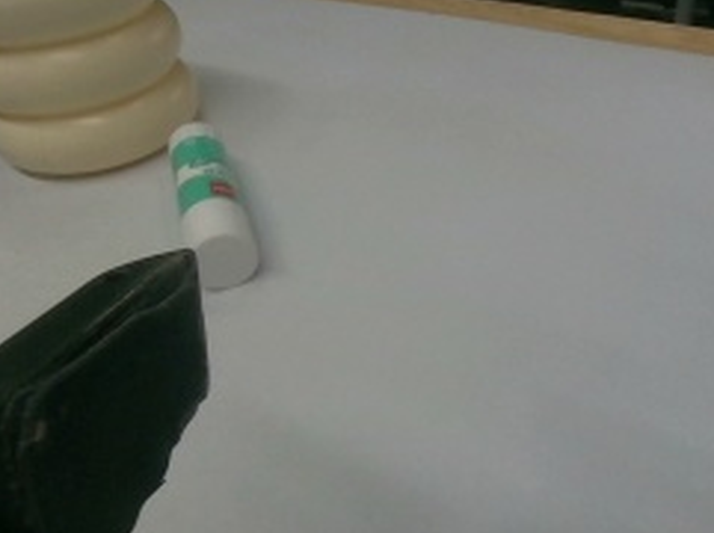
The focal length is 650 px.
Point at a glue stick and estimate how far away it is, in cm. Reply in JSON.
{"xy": [214, 226], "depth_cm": 23.7}
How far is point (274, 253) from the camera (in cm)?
26.1
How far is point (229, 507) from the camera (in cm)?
17.6
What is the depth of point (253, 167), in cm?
31.3
